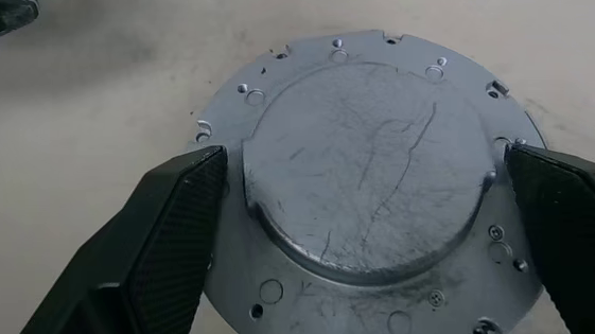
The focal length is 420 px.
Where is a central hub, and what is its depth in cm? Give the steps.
Position in the image: (369, 158)
Opposite edges: (287, 87), (450, 249)
Span in the image = sqrt((450 - 287)^2 + (249 - 87)^2) = 230 px
Actual span: about 5.4 cm
Distance from the camera = focal length * actual span / span in the image = 420 * 5.4 / 230 = 9.9 cm
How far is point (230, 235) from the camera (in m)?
0.091
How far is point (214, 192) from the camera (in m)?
0.091
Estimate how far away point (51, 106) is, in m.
0.161
